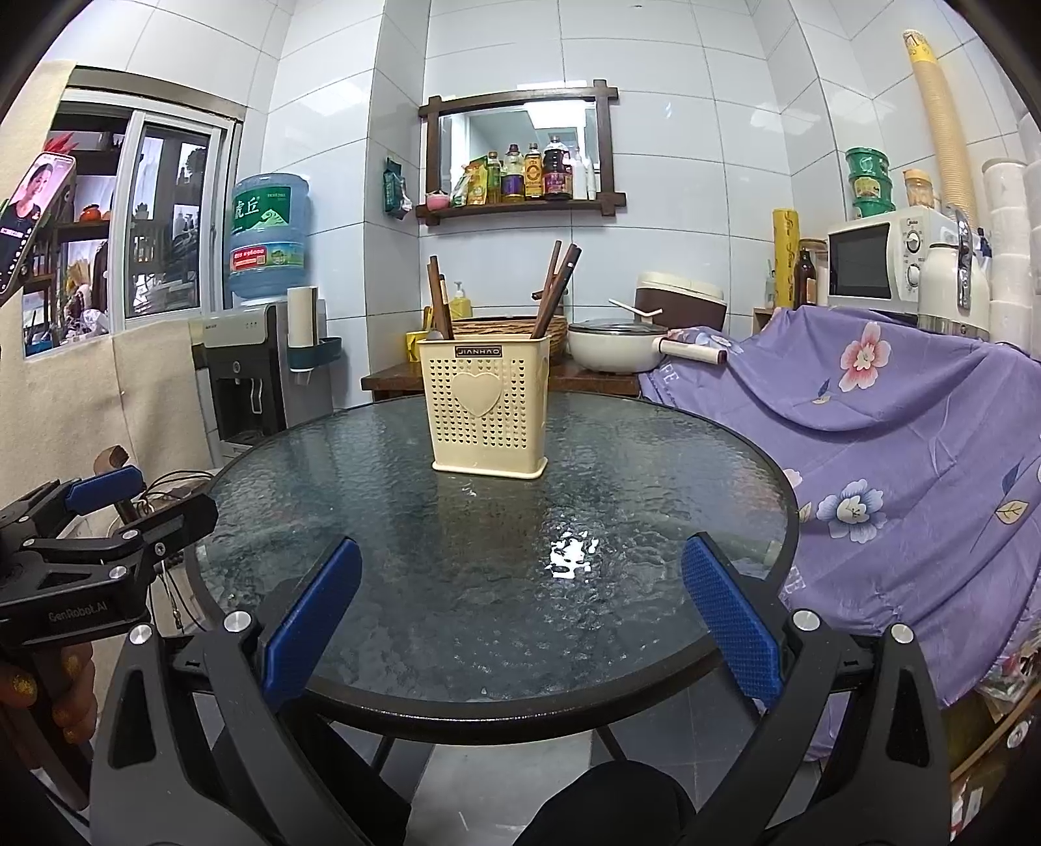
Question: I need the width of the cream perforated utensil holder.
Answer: 13.5 centimeters

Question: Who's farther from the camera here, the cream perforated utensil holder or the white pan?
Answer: The white pan

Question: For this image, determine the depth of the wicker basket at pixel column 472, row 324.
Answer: 106.8 centimeters

